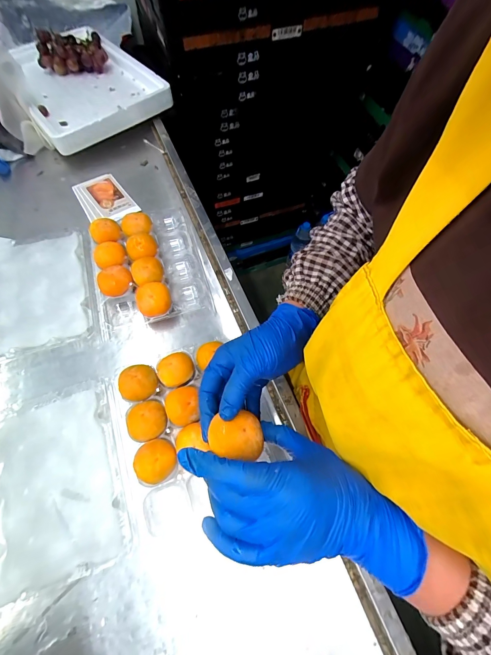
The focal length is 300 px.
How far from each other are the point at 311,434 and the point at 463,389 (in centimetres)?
25.2

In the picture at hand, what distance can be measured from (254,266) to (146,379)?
1.138 meters

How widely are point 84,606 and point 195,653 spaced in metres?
0.129

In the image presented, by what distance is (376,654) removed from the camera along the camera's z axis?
321 mm

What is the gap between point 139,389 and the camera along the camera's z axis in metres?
0.390

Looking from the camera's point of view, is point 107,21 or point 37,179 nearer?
point 37,179

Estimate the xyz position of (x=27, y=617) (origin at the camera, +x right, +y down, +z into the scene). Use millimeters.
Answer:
(-236, 313, 322)

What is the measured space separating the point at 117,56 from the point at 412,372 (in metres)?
0.885

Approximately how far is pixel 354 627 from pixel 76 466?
37.3cm

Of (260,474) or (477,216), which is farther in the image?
(260,474)

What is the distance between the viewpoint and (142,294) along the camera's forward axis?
446 millimetres

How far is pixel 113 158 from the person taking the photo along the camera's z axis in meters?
0.613

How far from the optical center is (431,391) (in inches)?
5.84

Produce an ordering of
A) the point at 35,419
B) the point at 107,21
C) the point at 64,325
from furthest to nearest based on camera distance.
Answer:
1. the point at 107,21
2. the point at 64,325
3. the point at 35,419

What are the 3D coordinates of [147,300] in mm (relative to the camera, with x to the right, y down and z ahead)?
(-148, -40, 445)

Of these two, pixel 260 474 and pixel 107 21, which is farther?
pixel 107 21

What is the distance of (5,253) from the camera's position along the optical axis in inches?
19.69

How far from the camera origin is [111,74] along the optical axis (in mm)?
651

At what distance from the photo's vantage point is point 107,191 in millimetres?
568

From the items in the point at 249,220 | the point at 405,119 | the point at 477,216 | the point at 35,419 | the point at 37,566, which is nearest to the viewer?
the point at 477,216

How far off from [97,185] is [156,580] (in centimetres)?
64.1

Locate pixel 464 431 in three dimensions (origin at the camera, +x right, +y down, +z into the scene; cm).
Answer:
(10.0, 4.7, 13.7)

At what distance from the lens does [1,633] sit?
1.032 ft
